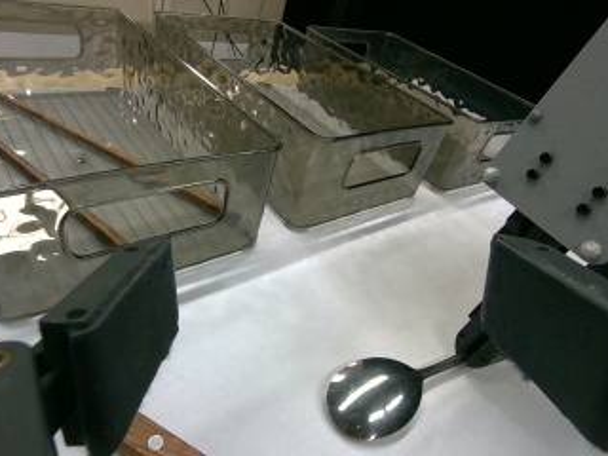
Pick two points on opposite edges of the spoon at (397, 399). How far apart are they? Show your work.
Real span ≈ 3.3 cm
Edges: (396, 362), (399, 429)
Apparent span = √((399 - 396)² + (429 - 362)²) = 67 px
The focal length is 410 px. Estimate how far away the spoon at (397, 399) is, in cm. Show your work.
Distance from the camera = focal length · real span / apparent span = 410 · 3.3 / 67 = 20.2 cm
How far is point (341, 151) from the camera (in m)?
0.269
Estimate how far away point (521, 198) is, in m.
0.187
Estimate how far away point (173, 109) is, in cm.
32.8
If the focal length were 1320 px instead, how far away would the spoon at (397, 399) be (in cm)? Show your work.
Distance from the camera = focal length · real span / apparent span = 1320 · 3.3 / 67 = 65.0 cm
